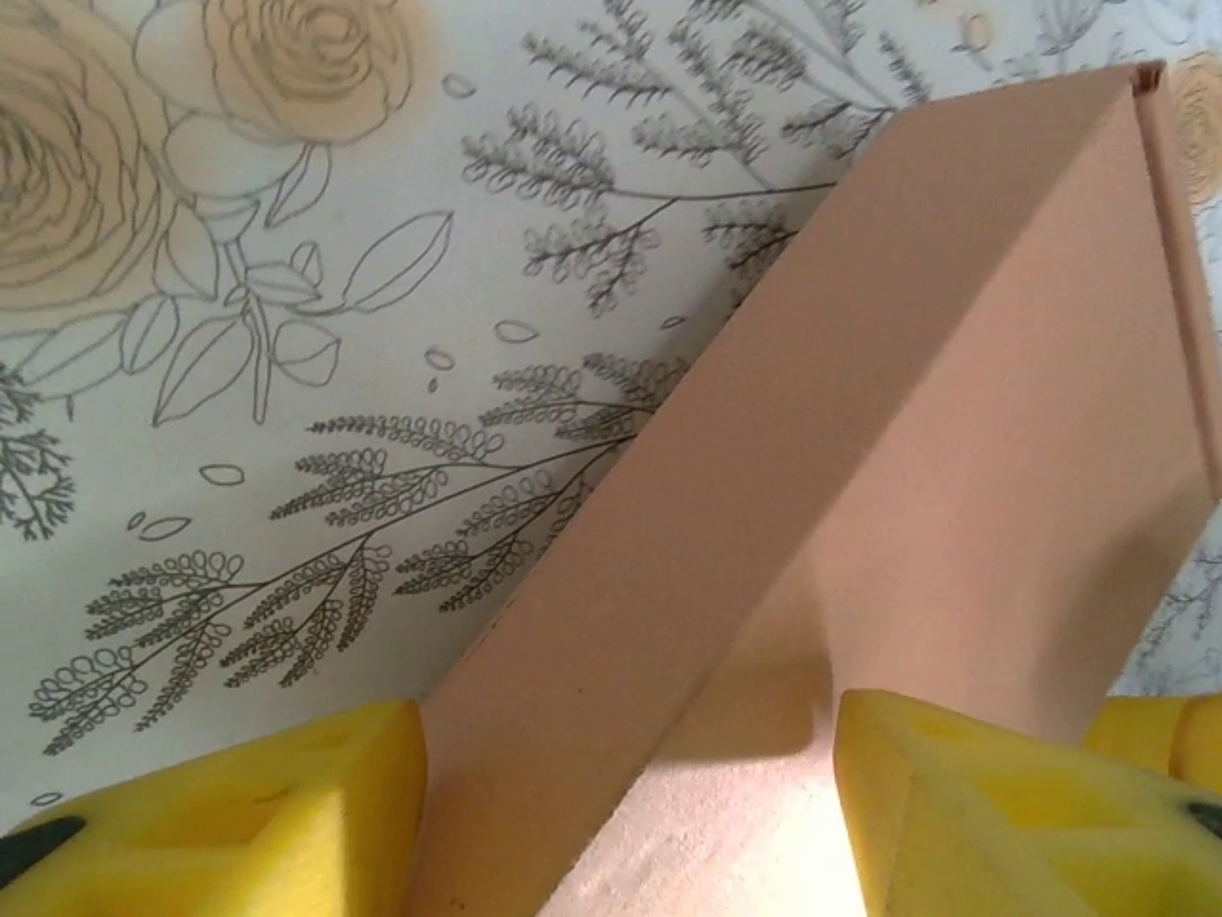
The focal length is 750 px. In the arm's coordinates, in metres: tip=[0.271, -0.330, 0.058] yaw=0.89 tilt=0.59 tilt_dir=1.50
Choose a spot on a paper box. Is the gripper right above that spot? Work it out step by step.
Paper box: pixel (944, 430)
Spot straight below the gripper: (631, 732)
Gap right in the image: about 0.038 m
Gap up in the image: about 0.037 m
Image right, in the arm's axes = (cos(yaw), sin(yaw)) = (cos(0.89), sin(0.89)) = (0.629, 0.777)
Image up, in the arm's axes = (-sin(yaw), cos(yaw)) = (-0.777, 0.629)
Move = gap right * image right + gap up * image up = 0.038 * (0.629, 0.777) + 0.037 * (-0.777, 0.629) = (-0.005, 0.053) m
Goal = tip + move = (0.271, -0.330) + (-0.005, 0.053) = (0.266, -0.277) m
Length of the move = sqrt((-0.005)^2 + 0.053^2) = 0.053 m
Lined up (within 0.02 m)? 0.053 >= 0.02, so no
